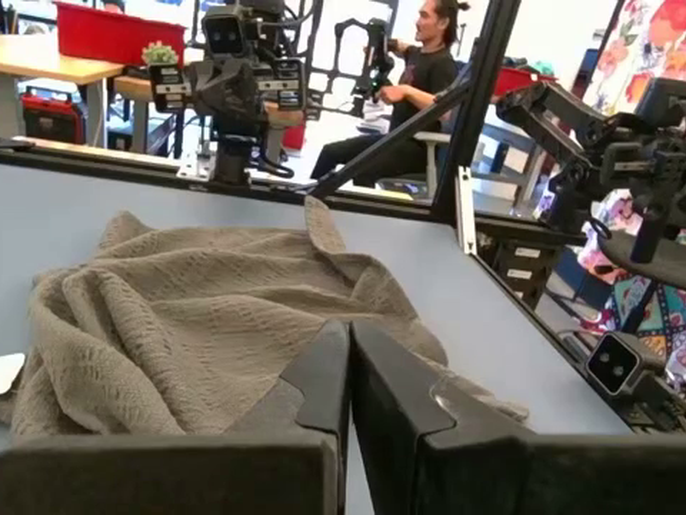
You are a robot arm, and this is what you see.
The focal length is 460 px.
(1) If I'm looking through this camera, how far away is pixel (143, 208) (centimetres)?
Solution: approx. 61.3 centimetres
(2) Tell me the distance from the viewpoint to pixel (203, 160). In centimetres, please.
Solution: approx. 74.5 centimetres
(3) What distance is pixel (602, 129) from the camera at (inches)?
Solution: approx. 26.8 inches
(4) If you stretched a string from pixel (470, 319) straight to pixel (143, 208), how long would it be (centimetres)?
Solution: approx. 44.6 centimetres
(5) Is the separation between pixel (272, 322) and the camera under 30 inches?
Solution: yes
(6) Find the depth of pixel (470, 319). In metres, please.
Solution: approx. 0.536 metres
